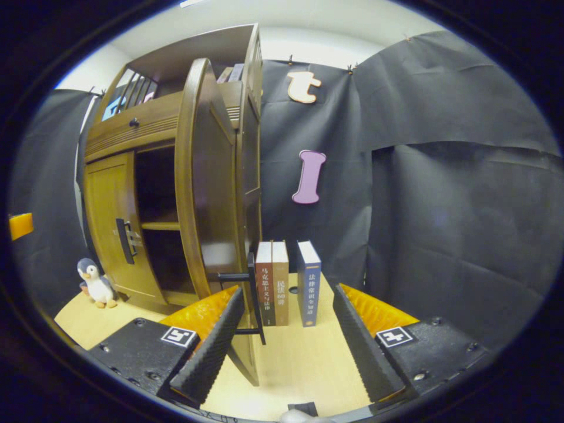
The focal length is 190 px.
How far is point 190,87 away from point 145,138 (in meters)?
0.372

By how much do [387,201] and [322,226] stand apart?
0.382m

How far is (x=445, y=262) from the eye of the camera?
0.411m

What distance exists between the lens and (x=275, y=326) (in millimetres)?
488

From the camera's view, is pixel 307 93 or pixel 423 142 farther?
pixel 307 93

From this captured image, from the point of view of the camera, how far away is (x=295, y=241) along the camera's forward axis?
3.341ft

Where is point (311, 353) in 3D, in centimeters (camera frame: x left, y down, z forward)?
(-7.6, 43.3, 36.1)

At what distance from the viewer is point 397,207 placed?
2.268 feet

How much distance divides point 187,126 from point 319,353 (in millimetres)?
579

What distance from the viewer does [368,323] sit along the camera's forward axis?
0.263ft

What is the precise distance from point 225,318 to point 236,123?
37.3cm

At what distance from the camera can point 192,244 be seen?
107 millimetres

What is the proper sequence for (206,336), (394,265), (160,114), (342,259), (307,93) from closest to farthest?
(206,336) → (160,114) → (394,265) → (307,93) → (342,259)

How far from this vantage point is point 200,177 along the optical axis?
0.382 feet

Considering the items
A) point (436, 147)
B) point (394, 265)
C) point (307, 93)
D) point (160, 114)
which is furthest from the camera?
point (307, 93)

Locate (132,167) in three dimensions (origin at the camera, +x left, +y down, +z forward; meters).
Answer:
(0.377, -0.127, 0.350)

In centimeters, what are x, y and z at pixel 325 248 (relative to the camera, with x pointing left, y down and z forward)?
(-24.7, 24.2, 103.3)

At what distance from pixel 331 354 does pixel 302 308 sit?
186mm

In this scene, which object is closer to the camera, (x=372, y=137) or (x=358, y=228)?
(x=372, y=137)

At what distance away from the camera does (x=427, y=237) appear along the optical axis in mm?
506

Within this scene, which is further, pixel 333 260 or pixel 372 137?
pixel 333 260

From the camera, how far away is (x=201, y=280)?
11.3 centimetres

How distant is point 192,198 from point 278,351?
0.523m
